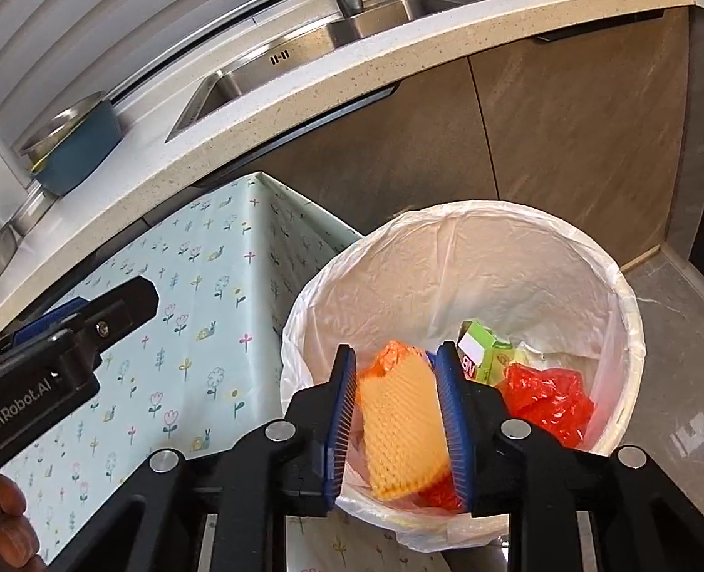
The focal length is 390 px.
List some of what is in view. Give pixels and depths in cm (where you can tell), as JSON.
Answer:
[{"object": "orange foam net", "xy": [402, 422]}, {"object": "green carton", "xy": [485, 349], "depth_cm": 29.0}, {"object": "round trash bin", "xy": [625, 316], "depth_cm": 19.4}]

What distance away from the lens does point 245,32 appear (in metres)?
0.791

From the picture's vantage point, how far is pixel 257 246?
36.1cm

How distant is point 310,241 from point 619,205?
66.2cm

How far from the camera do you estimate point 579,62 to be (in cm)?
44.3

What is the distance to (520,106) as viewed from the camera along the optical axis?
490 mm

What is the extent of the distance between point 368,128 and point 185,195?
0.266 metres

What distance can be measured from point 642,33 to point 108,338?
2.514 ft

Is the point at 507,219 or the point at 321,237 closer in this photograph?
the point at 507,219

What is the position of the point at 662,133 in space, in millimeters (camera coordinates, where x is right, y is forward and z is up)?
(629, 560, 307)

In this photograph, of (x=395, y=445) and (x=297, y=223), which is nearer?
(x=395, y=445)

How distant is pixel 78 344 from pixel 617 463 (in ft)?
0.456

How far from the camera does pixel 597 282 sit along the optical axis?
0.231 m

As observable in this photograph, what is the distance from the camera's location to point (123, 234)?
1.663ft

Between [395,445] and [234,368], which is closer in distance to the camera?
[395,445]

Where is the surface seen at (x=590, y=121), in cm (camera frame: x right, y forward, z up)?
(39.8, 52.3, 27.7)

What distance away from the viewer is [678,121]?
0.542m

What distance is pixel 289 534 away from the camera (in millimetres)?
182
